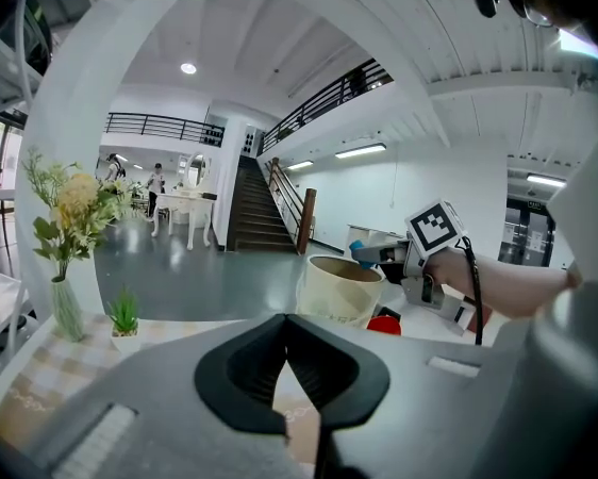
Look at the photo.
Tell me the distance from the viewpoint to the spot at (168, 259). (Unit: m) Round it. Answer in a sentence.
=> The distance between the lens and the spot at (168, 259) is 1.59 metres.
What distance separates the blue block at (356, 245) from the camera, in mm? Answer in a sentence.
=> The blue block at (356, 245) has a depth from the camera of 322 millimetres.
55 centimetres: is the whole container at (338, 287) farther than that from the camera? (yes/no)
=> No
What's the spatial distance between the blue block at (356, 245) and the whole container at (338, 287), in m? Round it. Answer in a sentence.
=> A straight line from the blue block at (356, 245) to the whole container at (338, 287) would be 0.10 metres long.
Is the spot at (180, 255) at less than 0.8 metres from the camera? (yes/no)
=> No
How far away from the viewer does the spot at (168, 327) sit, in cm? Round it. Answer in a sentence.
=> The spot at (168, 327) sits 26 centimetres from the camera.
